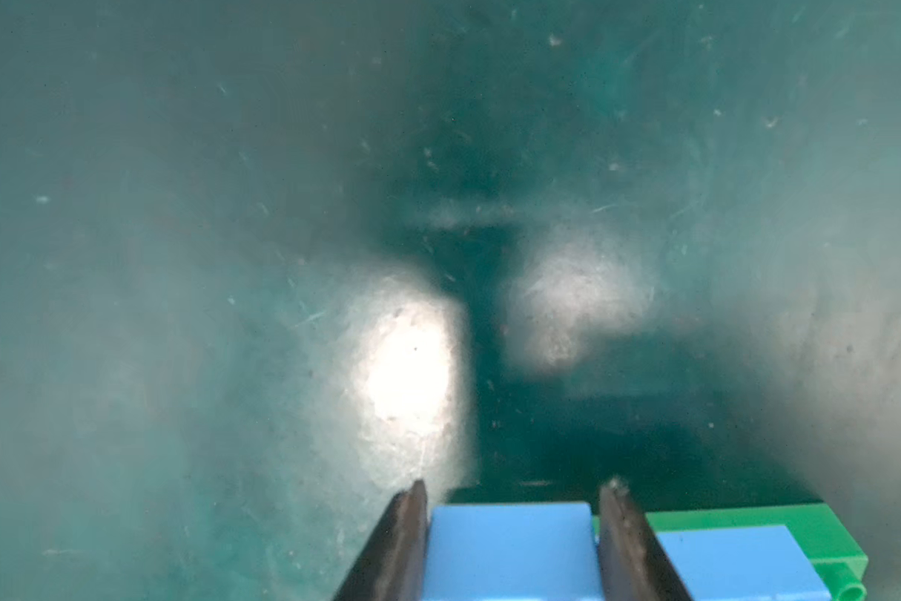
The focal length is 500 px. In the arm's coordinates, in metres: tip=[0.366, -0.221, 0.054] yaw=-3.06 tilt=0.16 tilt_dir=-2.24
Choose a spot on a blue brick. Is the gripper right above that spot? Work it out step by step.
Blue brick: at (511, 600)
Where the gripper would land: (518, 529)
Error right in the image ~ -0.003 m
Error up in the image ~ 0.002 m
Image right, in the arm's axes = (cos(yaw), sin(yaw)) = (cos(-3.06), sin(-3.06)) = (-0.997, -0.082)
Image up, in the arm's axes = (-sin(yaw), cos(yaw)) = (0.082, -0.997)
Move = error right * image right + error up * image up = -0.003 * (-0.997, -0.082) + 0.002 * (0.082, -0.997) = (0.003, -0.002) m
New position = tip + move = (0.366, -0.221) + (0.003, -0.002) = (0.369, -0.223) m
Distance to move = sqrt(0.003**2 + (-0.002)**2) = 0.004 m
Lined up (within 0.02 m)? 0.004 < 0.02, so yes
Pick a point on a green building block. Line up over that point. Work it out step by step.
Green building block: at (832, 550)
Where the gripper would land: (518, 529)
Error right in the image ~ 0.097 m
Error up in the image ~ -0.050 m
Image right, in the arm's axes = (cos(yaw), sin(yaw)) = (cos(-3.06), sin(-3.06)) = (-0.997, -0.082)
Image up, in the arm's axes = (-sin(yaw), cos(yaw)) = (0.082, -0.997)
Move = error right * image right + error up * image up = 0.097 * (-0.997, -0.082) + (-0.050) * (0.082, -0.997) = (-0.101, 0.042) m
New position = tip + move = (0.366, -0.221) + (-0.101, 0.042) = (0.265, -0.179) m
Distance to move = sqrt((-0.101)**2 + 0.042**2) = 0.109 m
Lined up before the move (within 0.02 m)? 0.109 >= 0.02, so no
